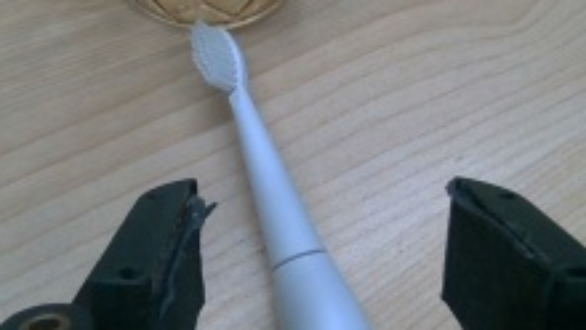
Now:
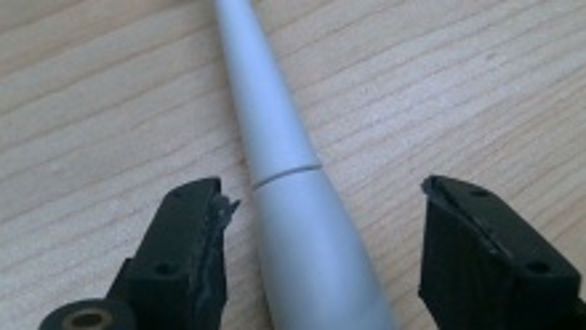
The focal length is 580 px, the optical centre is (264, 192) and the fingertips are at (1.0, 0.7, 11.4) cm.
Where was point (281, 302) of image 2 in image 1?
out of view
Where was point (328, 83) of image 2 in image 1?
[329, 186]
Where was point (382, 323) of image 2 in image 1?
out of view
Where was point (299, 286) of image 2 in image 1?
out of view
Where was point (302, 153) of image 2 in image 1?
[310, 239]
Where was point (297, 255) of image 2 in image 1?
[309, 320]
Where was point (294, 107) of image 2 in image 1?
[302, 205]
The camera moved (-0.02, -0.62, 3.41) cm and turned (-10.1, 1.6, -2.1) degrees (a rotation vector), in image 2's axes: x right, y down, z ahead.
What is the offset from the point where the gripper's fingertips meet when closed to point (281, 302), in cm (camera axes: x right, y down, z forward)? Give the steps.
Match in image 1: out of view, so can't triangulate
Depth by eye ≈ 12.1 cm
Right of the camera = (x − centre x) × depth ÷ focal length = (281 − 264) × 12.1 ÷ 580 = 0.4 cm
Down from the camera = (y − centre y) × depth ÷ focal length = (302 − 192) × 12.1 ÷ 580 = 2.3 cm
Offset = (right, down, depth) − fingertips = (0.4, 2.3, 12.1) − (1.0, 0.7, 11.4) = (-0.6, 1.6, 0.7) cm
Between the fingers? maybe
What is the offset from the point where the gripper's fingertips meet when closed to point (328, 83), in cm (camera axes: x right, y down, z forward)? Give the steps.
Match in image 1: (329, 186)
Lens distortion: small, but the shift is too small to rely on once the turn is undone
Depth by eye ≈ 14.6 cm
Right of the camera = (x − centre x) × depth ÷ focal length = (328 − 264) × 14.6 ÷ 580 = 1.6 cm
Down from the camera = (y − centre y) × depth ÷ focal length = (83 − 192) × 14.6 ÷ 580 = -2.7 cm
Offset = (right, down, depth) − fingertips = (1.6, -2.7, 14.6) − (1.0, 0.7, 11.4) = (0.6, -3.4, 3.2) cm
Between the fingers? no
